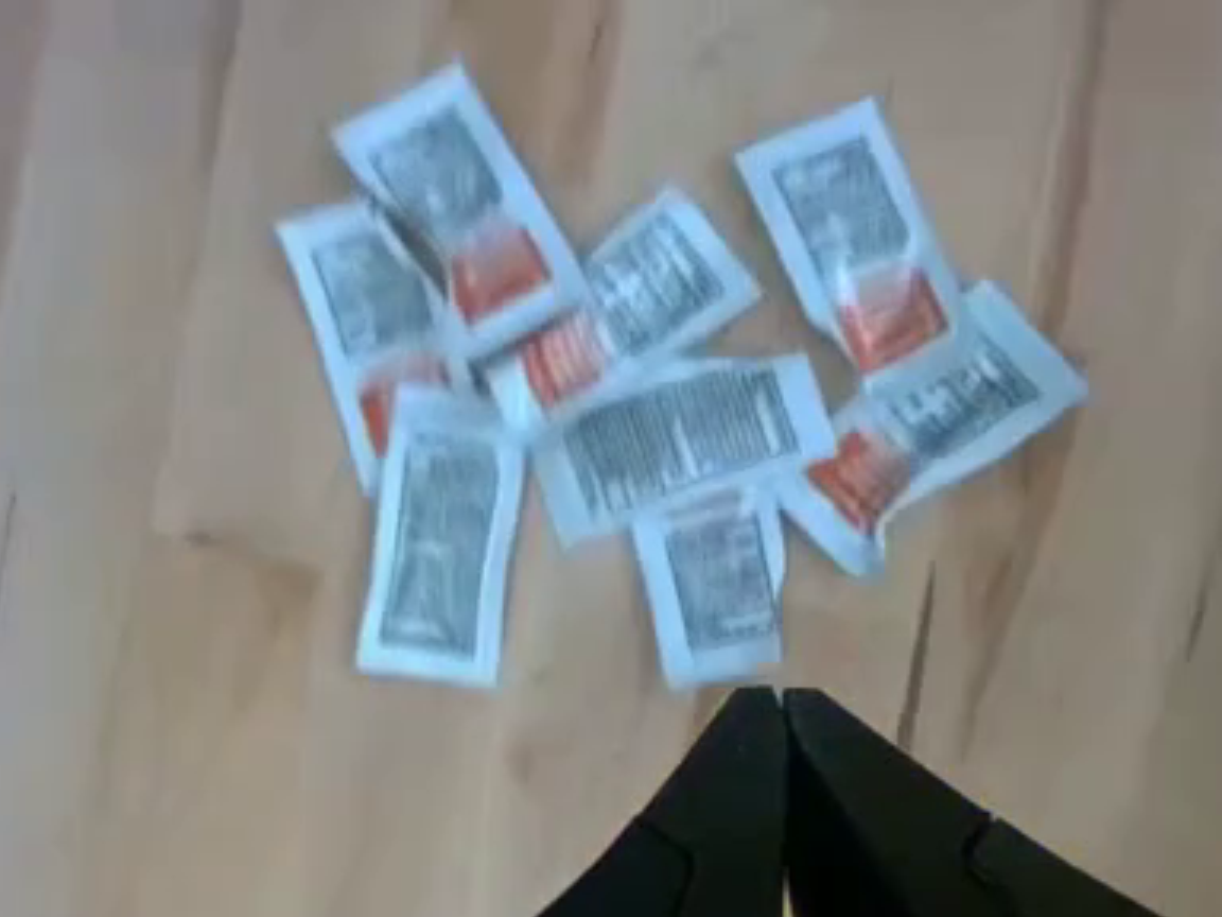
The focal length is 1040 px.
<question>Hey, how wide's the orange label at x=892, y=319?</question>
<answer>2.1 cm.</answer>
<question>Measure how far the orange label at x=892, y=319 and the white packet at x=930, y=431 are from each other.</question>
<answer>2.5 cm.</answer>
<question>What depth does the camera see the orange label at x=892, y=319 at?</question>
<answer>21.9 cm.</answer>
